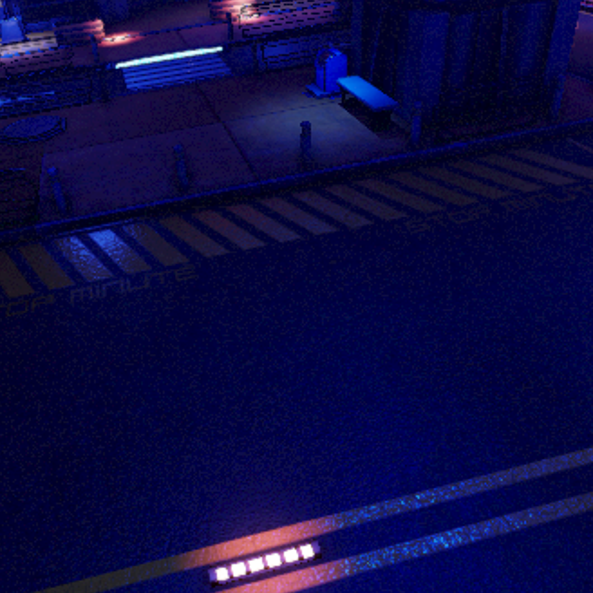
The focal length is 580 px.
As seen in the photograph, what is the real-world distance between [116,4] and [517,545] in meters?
28.1

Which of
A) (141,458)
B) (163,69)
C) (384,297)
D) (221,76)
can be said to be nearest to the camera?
(141,458)

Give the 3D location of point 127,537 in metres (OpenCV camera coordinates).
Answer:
(-1.95, 2.68, 6.70)

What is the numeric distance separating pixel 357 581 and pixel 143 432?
3.10 m

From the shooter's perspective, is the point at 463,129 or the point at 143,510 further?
the point at 463,129

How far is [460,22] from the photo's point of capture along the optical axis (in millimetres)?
13601

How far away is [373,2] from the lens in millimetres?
15376

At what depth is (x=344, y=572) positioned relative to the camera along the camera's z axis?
6.53 m

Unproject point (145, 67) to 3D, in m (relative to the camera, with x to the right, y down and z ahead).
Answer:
(-5.82, -8.84, 20.75)

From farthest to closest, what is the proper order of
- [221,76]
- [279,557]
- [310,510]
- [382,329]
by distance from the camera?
[221,76], [382,329], [310,510], [279,557]

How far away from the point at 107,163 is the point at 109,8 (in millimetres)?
17287

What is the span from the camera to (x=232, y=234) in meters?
11.5

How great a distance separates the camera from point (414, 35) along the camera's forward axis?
1362 cm

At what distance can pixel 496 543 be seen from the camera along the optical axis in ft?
22.4

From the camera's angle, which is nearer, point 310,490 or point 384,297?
point 310,490

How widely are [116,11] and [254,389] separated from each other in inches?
993

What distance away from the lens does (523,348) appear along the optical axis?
904 cm

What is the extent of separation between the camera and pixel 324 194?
41.5 ft

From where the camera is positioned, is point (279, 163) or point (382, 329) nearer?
point (382, 329)

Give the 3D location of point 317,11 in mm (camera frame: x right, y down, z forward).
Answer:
(899, -13014, 25367)

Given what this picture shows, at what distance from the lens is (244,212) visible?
39.8ft

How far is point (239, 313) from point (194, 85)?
37.6ft

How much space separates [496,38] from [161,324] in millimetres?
10662
